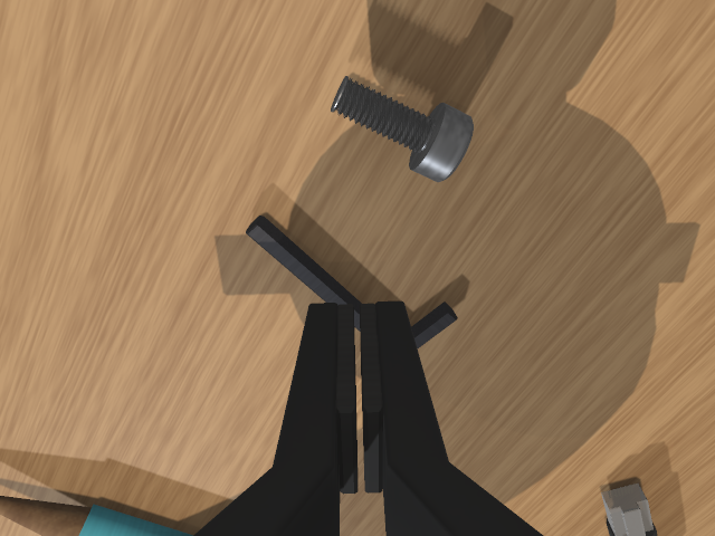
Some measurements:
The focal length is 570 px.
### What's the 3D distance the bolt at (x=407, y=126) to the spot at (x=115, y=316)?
9.0 centimetres

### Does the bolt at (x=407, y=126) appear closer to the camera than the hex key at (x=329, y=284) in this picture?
yes

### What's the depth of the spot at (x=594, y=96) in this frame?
12.3 centimetres

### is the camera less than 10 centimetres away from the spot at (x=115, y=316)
no

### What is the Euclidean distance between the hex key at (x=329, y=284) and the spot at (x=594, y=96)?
7.3 centimetres

